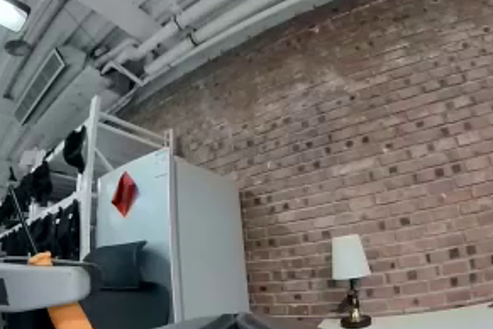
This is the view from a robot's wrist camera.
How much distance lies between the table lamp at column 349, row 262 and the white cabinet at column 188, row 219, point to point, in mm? 693 mm
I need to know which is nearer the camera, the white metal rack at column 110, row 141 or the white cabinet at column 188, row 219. the white cabinet
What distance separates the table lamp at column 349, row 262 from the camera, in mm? 978 mm
